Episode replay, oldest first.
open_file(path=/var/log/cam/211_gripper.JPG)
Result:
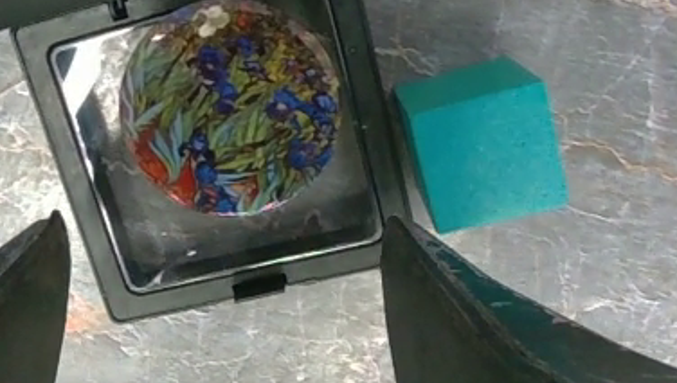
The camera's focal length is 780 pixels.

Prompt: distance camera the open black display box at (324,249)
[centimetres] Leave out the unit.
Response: 17.2

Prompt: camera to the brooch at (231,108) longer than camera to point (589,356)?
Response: yep

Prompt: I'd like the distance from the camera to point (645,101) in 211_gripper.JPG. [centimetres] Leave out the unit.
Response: 17.1

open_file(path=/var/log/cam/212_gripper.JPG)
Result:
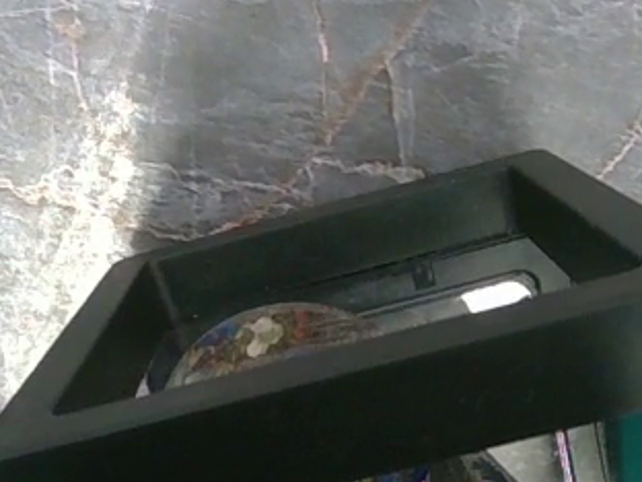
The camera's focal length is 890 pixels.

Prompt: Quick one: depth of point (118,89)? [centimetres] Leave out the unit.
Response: 13.9

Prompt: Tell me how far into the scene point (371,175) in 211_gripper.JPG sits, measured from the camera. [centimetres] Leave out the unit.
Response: 16.5

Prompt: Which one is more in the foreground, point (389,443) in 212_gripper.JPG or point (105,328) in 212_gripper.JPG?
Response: point (389,443) in 212_gripper.JPG

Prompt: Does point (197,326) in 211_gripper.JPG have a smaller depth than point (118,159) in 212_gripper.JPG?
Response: nope

